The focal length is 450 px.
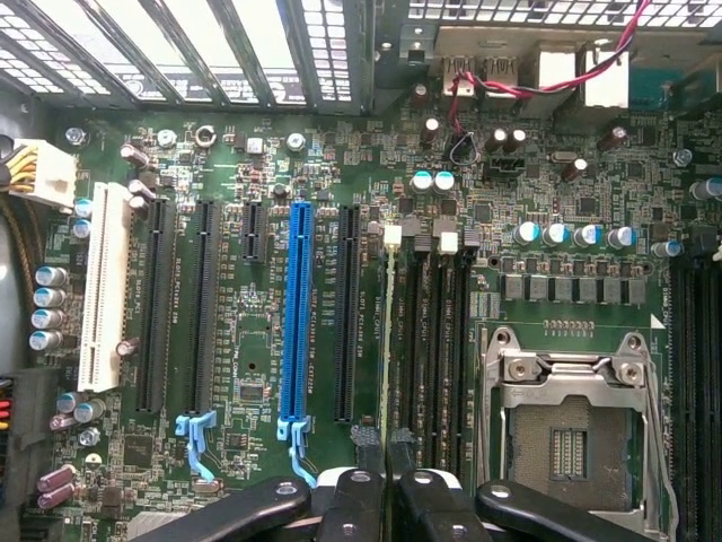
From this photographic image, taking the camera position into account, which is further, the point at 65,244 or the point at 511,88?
the point at 65,244

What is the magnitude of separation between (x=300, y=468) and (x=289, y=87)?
0.152 metres

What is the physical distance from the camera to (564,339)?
0.190 m

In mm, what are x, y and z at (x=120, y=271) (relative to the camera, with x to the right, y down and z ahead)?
(-103, -2, 189)

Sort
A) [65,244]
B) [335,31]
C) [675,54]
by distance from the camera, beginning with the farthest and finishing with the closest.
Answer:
1. [65,244]
2. [675,54]
3. [335,31]

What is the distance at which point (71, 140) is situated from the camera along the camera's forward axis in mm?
199

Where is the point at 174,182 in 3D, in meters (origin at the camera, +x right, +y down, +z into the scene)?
(-0.083, -0.042, 0.197)

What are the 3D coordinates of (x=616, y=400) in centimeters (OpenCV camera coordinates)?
(10.5, 5.1, 18.1)

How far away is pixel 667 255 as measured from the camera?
0.188 metres

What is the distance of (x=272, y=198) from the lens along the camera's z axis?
0.645 feet

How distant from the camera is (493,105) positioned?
0.190 m

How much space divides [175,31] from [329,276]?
0.105m

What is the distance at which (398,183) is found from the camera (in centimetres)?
19.6

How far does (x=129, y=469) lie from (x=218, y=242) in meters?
0.105

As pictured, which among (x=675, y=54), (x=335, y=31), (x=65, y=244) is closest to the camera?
(x=335, y=31)

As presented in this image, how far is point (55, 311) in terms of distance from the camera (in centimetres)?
19.1

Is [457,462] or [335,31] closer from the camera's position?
[335,31]

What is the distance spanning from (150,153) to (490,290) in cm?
16.3

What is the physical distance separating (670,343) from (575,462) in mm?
65

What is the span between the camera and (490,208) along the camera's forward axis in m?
0.195

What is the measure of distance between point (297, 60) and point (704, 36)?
0.498ft

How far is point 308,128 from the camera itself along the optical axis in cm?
19.9

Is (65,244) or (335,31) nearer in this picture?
(335,31)
